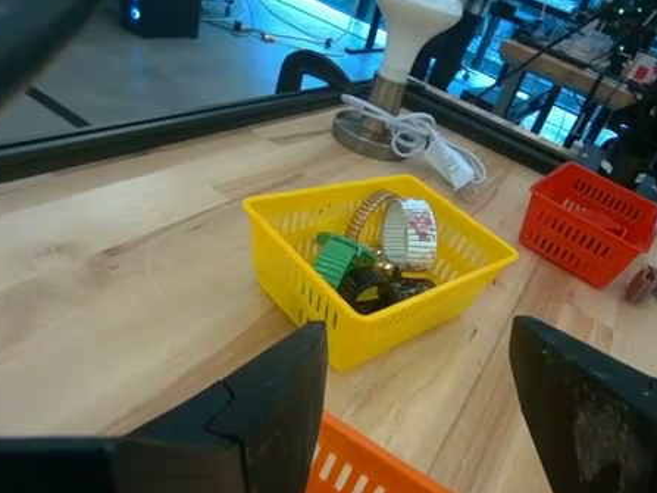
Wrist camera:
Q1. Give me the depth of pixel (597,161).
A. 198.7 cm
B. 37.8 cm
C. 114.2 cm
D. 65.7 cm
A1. D. 65.7 cm

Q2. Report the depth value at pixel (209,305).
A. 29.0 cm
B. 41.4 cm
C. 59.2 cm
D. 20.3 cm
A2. A. 29.0 cm

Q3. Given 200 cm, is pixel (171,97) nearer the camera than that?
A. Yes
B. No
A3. B. No

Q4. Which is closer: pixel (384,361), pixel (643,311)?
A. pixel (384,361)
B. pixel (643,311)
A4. A. pixel (384,361)

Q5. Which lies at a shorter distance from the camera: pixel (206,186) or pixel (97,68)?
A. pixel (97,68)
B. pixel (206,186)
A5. B. pixel (206,186)

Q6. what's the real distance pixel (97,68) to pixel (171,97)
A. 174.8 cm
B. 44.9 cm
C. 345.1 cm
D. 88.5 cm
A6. B. 44.9 cm

